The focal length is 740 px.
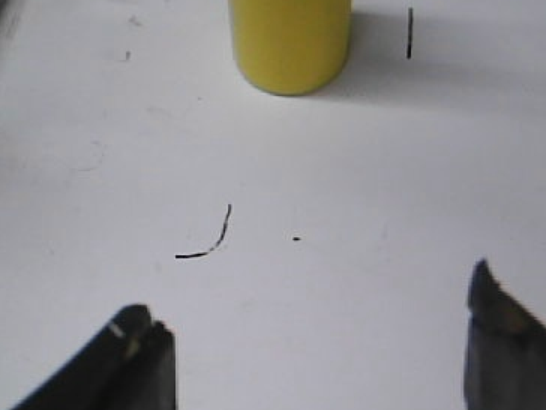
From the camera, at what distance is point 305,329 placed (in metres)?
0.331

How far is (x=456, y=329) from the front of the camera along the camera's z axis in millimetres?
330

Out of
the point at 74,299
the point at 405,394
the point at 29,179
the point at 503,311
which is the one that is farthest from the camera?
the point at 29,179

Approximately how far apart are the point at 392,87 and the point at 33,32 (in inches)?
7.93

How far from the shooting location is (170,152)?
0.375m

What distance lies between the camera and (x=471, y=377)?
4.39 inches

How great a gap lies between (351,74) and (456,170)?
3.11 inches

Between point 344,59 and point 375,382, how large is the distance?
0.566 feet

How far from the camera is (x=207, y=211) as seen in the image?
0.359 meters

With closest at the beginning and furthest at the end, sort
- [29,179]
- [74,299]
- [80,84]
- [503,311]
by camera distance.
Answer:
[503,311]
[74,299]
[29,179]
[80,84]

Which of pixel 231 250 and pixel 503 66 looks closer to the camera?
pixel 231 250

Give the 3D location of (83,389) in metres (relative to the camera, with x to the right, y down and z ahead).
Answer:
(-0.022, 0.021, 0.088)

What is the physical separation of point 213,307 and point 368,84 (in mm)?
147

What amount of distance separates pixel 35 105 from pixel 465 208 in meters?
0.226

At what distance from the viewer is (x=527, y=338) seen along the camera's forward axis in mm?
95

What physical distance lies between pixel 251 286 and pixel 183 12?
17.2 cm

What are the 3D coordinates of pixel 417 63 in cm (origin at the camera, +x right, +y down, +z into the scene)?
(8.0, -7.8, 40.2)

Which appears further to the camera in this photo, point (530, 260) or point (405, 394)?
point (530, 260)

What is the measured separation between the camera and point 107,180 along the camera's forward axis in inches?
14.47

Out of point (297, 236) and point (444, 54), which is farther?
point (444, 54)

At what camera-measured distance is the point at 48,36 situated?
412mm

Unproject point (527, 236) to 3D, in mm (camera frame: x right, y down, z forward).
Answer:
(121, 15, 351)

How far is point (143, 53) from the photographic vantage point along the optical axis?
40.6 centimetres
